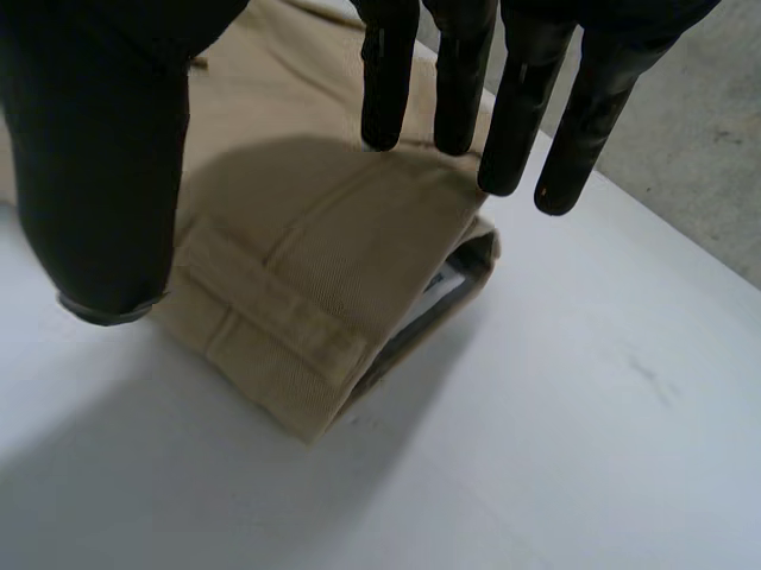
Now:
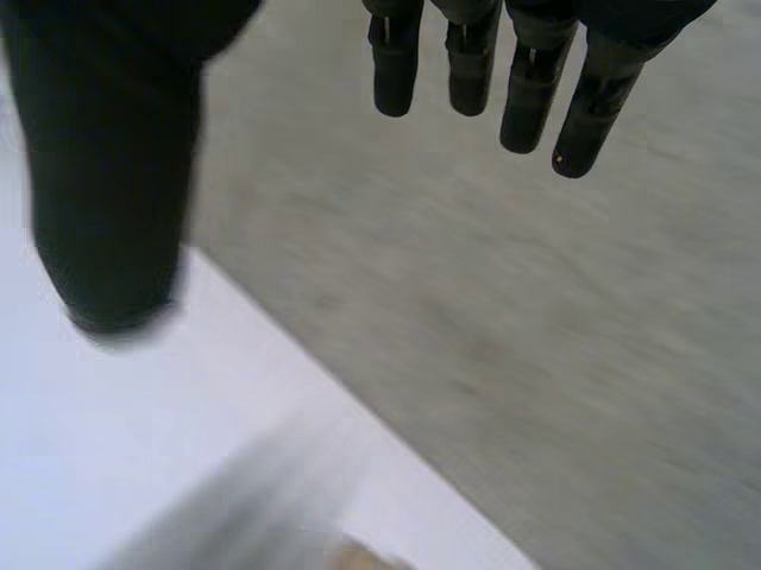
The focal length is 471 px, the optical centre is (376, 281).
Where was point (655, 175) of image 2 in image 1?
out of view
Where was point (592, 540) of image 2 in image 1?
out of view
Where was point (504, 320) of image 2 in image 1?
out of view
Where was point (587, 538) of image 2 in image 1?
out of view
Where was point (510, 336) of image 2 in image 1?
out of view
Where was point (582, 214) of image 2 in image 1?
out of view
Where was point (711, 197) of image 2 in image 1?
out of view
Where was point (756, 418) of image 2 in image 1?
out of view
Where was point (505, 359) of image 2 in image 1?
out of view
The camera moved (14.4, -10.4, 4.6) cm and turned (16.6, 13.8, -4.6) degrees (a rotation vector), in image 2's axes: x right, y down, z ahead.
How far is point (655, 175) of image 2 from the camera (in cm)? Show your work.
Same point in image 1: out of view, so can't triangulate
Depth by eye ≈ 48.8 cm
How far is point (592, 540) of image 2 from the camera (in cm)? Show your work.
Same point in image 1: out of view, so can't triangulate
Depth by eye ≈ 54.7 cm
